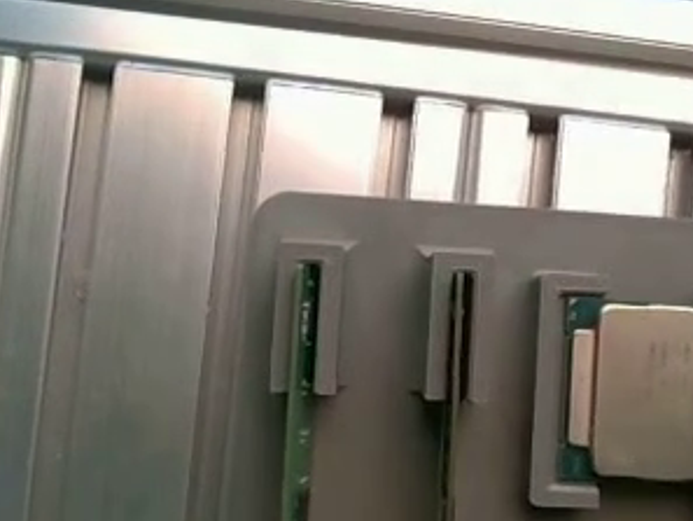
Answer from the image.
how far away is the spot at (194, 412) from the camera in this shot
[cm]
Roughly 24.6 cm.
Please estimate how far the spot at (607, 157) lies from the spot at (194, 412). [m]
Roughly 0.131 m.
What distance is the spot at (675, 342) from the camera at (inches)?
Roughly 8.8 in.
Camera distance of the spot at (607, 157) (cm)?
Roughly 24.9 cm.
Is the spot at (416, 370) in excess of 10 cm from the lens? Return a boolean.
True
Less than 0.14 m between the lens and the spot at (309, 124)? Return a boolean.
False
